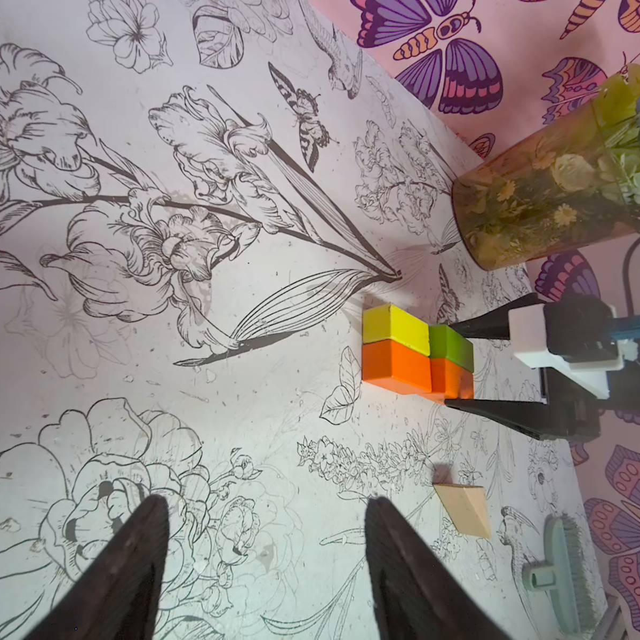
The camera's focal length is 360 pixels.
Sliding the tan triangle over to the yellow block near (388, 323) would move it in the image in this vertical direction: up.
Relative to the yellow block near (388, 323), the gripper is on the left.
Increasing the gripper's distance from the tan triangle requires a lateral move to the left.
In image terms, the vertical direction the green brick near (452, 348) must move to reach the tan triangle is down.
The sideways direction that takes the gripper toward the green brick near (452, 348) is right.
In the image, the sideways direction away from the orange brick near (395, 367) for the gripper is left.
